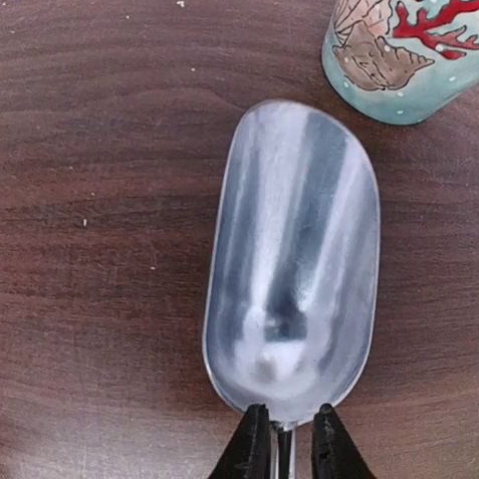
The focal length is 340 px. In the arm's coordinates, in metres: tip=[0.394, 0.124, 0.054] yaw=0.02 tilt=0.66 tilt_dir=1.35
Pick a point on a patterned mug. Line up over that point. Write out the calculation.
Patterned mug: at (400, 56)
Where the gripper would land: (273, 388)
Offset right in the picture ≈ 0.045 m
Offset up in the picture ≈ 0.127 m
Picture right, in the arm's axes = (cos(yaw), sin(yaw)) = (cos(0.02), sin(0.02)) = (1.000, 0.020)
Picture up, in the arm's axes = (-sin(yaw), cos(yaw)) = (-0.020, 1.000)
Move = offset right × picture right + offset up × picture up = 0.045 × (1.000, 0.020) + 0.127 × (-0.020, 1.000) = (0.042, 0.128) m
New position = tip + move = (0.394, 0.124) + (0.042, 0.128) = (0.436, 0.252) m
Distance to move = √(0.042² + 0.128²) = 0.135 m
Already lined up (within 0.02 m)? 0.135 ≥ 0.02, so no
